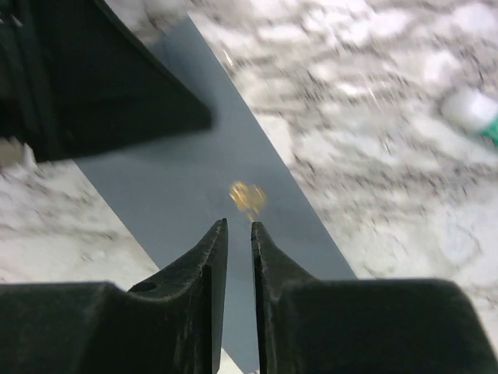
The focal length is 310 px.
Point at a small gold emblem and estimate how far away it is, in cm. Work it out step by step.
Location: (250, 198)
Edges: (233, 183), (260, 209)
Apparent size = √((260 − 233)² + (209 − 183)²) = 37 px
Actual size ≈ 2.3 cm
Depth = focal length × actual size ÷ apparent size = 310 × 2.3 ÷ 37 = 19.3 cm
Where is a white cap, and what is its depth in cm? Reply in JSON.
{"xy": [468, 109], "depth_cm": 16.4}
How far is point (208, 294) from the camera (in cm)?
9.5
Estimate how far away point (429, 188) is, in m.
0.178
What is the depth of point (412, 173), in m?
0.177
